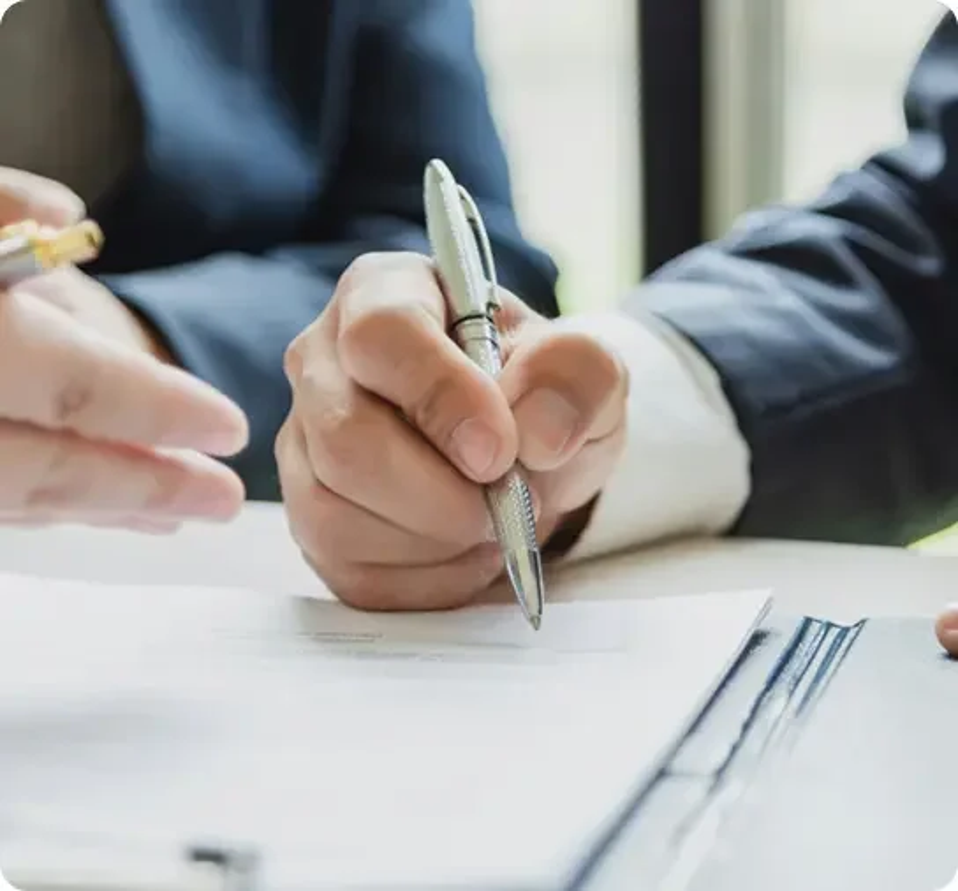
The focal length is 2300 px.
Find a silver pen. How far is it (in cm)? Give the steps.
Location: (485, 351)
Edges: (439, 161), (537, 629)
Span in the image = sqrt((537 - 439)**2 + (629 - 161)**2) = 478 px
True span ~ 13.1 cm
Distance from the camera = focal length * true span / span in the image = 2300 * 13.1 / 478 = 63.0 cm
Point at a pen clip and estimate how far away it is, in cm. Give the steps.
Location: (483, 247)
Edges: (460, 185), (497, 310)
Span in the image = sqrt((497 - 460)**2 + (310 - 185)**2) = 130 px
True span ~ 3.7 cm
Distance from the camera = focal length * true span / span in the image = 2300 * 3.7 / 130 = 65.5 cm
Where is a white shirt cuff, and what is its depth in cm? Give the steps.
Location: (666, 442)
Edges: (657, 319), (671, 537)
Span in the image = sqrt((671 - 657)**2 + (537 - 319)**2) = 218 px
True span ~ 6.8 cm
Distance from the camera = focal length * true span / span in the image = 2300 * 6.8 / 218 = 71.7 cm
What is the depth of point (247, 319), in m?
0.805
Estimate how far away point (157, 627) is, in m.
0.607
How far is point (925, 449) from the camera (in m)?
0.743
